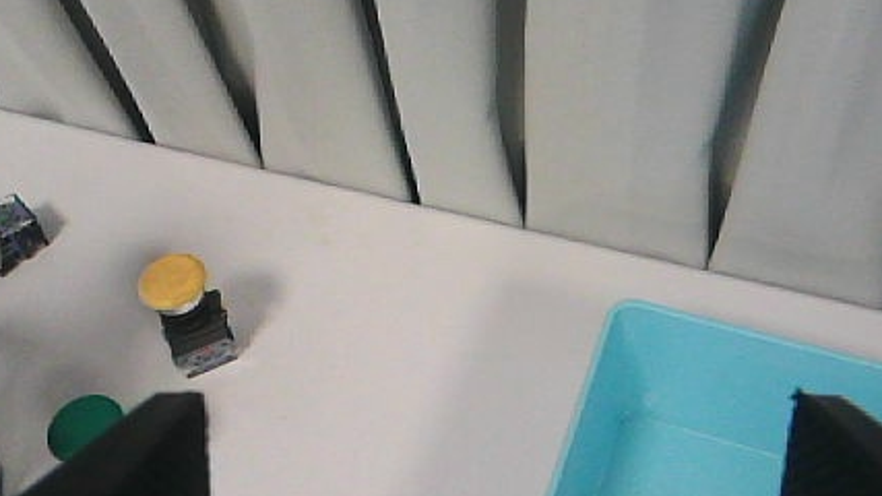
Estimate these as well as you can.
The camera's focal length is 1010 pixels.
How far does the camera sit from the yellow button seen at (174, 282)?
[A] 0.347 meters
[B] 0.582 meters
[B] 0.582 meters

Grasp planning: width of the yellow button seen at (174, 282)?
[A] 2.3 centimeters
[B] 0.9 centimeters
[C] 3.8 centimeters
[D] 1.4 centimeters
[C] 3.8 centimeters

